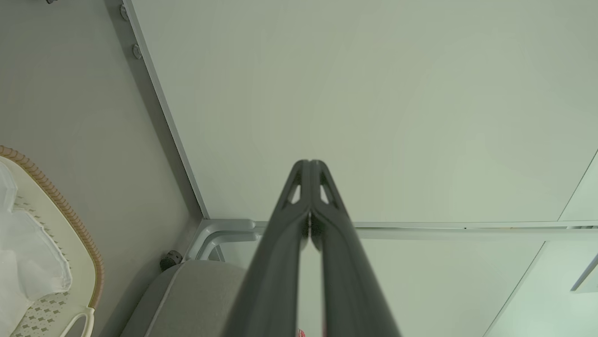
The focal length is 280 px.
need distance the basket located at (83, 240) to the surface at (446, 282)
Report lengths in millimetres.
Close to 1087 mm.
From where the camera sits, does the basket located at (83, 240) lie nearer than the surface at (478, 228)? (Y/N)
Y.
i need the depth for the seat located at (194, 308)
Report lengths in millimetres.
I'd say 637 mm.
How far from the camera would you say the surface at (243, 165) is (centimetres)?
About 80.8 cm from the camera.
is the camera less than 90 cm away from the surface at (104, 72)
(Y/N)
Y.
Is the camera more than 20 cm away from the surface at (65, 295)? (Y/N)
Y.
